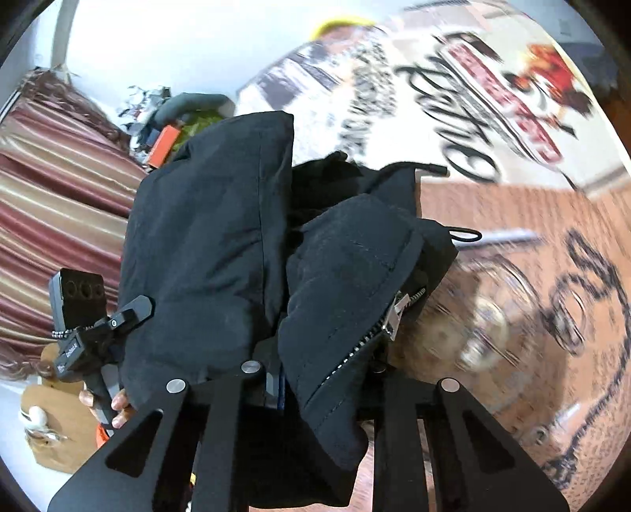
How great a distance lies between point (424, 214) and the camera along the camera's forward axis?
18.8 cm

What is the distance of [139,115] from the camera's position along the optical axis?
1134 millimetres

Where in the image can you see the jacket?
(221,236)

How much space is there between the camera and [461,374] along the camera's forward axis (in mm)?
134

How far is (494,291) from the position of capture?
0.14 meters

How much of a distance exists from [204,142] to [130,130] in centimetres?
176.6

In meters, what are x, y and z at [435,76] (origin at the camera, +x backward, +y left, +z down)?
(-0.240, -0.189, -0.273)

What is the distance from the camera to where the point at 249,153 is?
14.9 cm

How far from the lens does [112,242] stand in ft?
4.27

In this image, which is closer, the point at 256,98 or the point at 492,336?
the point at 492,336

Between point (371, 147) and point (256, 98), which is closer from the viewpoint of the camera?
point (371, 147)

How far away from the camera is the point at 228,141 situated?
0.15m

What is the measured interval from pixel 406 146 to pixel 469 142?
0.07 metres

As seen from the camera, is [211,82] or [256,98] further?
[211,82]

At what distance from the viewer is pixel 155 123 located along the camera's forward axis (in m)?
1.11

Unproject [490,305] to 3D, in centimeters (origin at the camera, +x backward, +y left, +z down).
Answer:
(-13.9, -13.4, 3.2)

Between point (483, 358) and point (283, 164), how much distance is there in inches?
7.63

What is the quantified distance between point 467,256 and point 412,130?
14.9 centimetres
